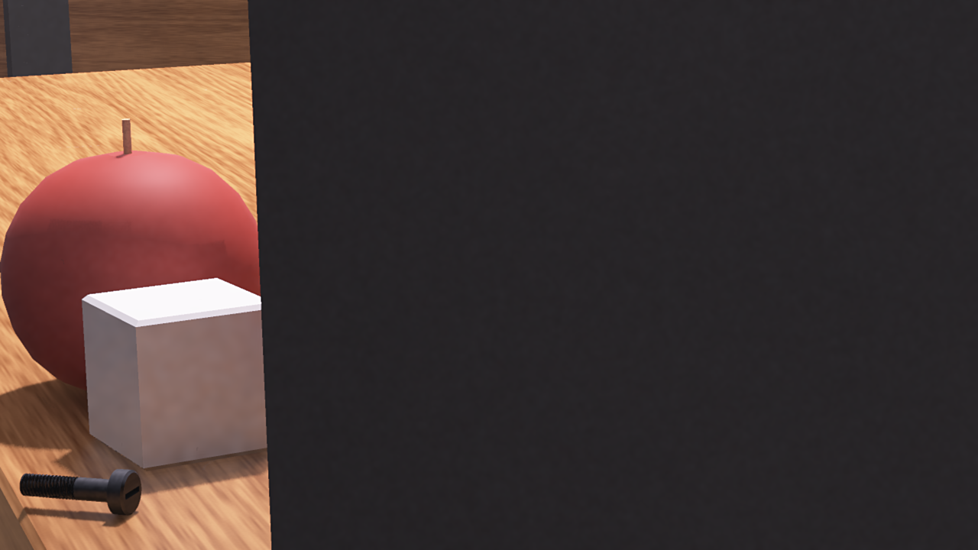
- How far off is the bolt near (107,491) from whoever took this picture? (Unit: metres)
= 0.597
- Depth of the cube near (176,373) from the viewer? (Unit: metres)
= 0.638
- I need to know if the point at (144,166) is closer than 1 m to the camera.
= yes
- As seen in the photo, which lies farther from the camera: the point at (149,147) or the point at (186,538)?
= point at (149,147)
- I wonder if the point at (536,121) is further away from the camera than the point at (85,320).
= no
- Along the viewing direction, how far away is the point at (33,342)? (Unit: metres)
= 0.697
